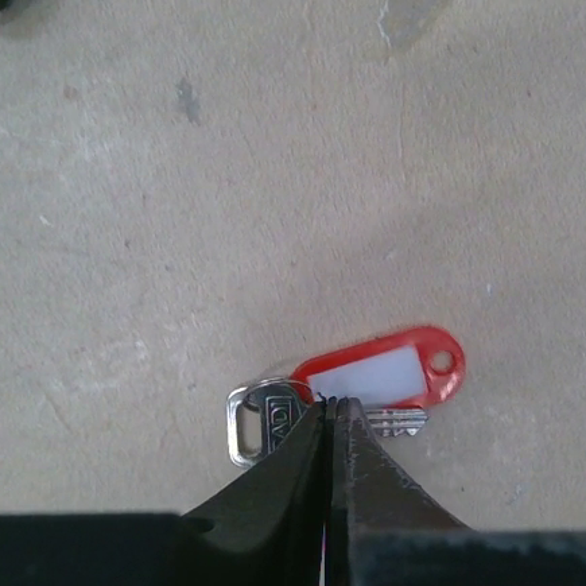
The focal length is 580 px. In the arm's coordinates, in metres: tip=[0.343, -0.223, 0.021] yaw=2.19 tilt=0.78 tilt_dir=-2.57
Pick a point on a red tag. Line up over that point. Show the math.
Red tag: pixel (380, 375)
Going straight down, the gripper lands at: (336, 402)
Offset right in the image ~ 0.012 m
Offset up in the image ~ 0.007 m
Image right, in the arm's axes = (cos(yaw), sin(yaw)) = (cos(2.19), sin(2.19)) = (-0.580, 0.814)
Image up, in the arm's axes = (-sin(yaw), cos(yaw)) = (-0.814, -0.580)
Move = offset right * image right + offset up * image up = 0.012 * (-0.580, 0.814) + 0.007 * (-0.814, -0.580) = (-0.013, 0.006) m
Target = tip + move = (0.343, -0.223) + (-0.013, 0.006) = (0.330, -0.217) m
Distance to move = sqrt((-0.013)**2 + 0.006**2) = 0.014 m
Lined up already (within 0.02 m)? 0.014 < 0.02, so yes
